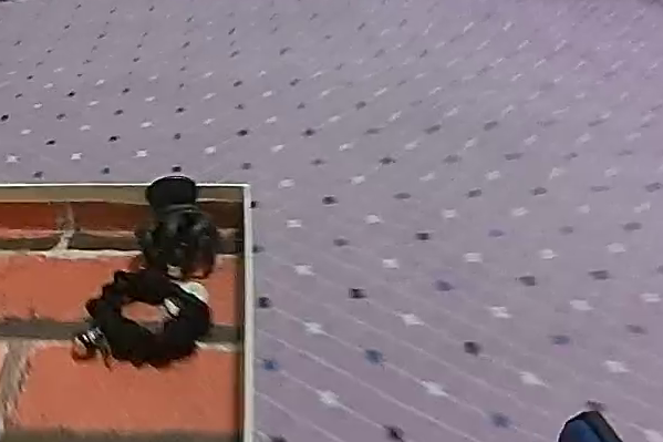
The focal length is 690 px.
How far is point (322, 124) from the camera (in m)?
0.573
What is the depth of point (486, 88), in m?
0.654
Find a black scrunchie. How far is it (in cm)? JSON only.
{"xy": [117, 337], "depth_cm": 33.9}
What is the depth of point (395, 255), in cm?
42.0
